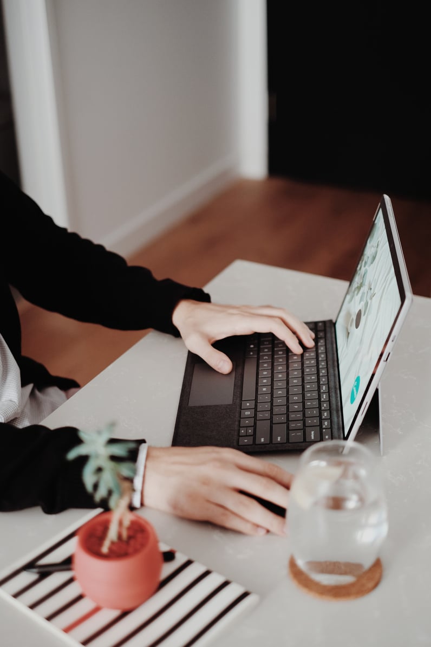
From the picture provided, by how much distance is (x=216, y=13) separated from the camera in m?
3.27

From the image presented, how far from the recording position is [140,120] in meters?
2.95

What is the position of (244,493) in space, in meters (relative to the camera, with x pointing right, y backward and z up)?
(0.03, -0.75, -0.18)

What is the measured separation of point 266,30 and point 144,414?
9.80ft

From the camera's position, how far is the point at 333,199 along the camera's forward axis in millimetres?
3488

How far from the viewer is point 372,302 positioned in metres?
0.87

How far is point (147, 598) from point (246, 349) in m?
0.47

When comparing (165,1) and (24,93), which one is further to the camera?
(165,1)

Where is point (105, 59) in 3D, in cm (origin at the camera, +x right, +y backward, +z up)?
(-41, -265, 98)

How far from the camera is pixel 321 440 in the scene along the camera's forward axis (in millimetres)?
813

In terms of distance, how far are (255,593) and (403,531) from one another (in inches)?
6.6

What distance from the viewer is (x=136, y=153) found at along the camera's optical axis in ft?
9.78

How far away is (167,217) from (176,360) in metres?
2.31

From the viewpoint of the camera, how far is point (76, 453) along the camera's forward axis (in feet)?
1.89

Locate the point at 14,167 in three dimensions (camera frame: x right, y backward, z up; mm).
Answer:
(-745, -2643, 580)

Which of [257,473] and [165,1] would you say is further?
[165,1]

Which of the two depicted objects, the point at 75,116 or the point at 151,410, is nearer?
the point at 151,410

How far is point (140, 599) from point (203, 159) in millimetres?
3086

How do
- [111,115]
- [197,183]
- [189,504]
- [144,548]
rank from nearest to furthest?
1. [144,548]
2. [189,504]
3. [111,115]
4. [197,183]

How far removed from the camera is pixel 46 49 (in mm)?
2365

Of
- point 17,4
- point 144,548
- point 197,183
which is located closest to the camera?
point 144,548

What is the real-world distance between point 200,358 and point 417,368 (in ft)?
1.00

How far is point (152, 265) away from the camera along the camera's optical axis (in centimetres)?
292
